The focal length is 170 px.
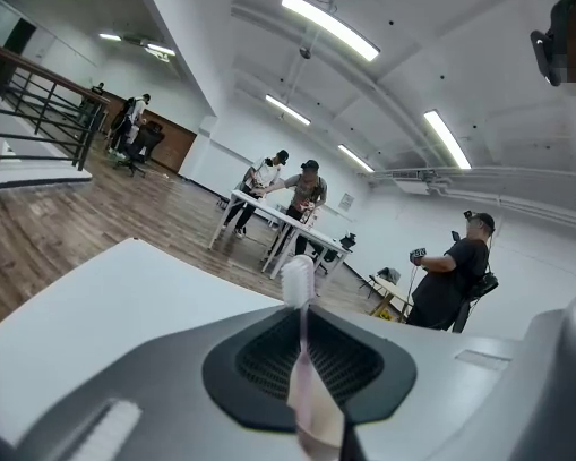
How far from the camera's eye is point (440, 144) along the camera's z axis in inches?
93.17

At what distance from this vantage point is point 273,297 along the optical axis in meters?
1.712

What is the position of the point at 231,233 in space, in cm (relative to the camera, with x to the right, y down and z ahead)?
(-96.2, 6.1, 284.7)

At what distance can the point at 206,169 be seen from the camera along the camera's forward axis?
191.58 inches

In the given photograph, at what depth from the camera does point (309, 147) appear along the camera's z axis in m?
4.970

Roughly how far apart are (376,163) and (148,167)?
6.254m

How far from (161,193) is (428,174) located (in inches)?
217.80

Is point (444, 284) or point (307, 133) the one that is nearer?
point (444, 284)

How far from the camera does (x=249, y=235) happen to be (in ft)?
10.810

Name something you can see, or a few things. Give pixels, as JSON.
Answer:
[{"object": "toothbrush", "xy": [295, 276]}]

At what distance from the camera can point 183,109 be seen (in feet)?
13.480

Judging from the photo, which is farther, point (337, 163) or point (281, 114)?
point (337, 163)

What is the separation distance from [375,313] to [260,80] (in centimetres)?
505.8

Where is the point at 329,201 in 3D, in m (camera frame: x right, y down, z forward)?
(1.378, -0.973, 5.460)

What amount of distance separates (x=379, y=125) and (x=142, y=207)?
4.609 m

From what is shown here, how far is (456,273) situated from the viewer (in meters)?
0.891

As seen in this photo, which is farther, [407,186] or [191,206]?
[407,186]

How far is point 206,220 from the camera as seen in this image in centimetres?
279.4
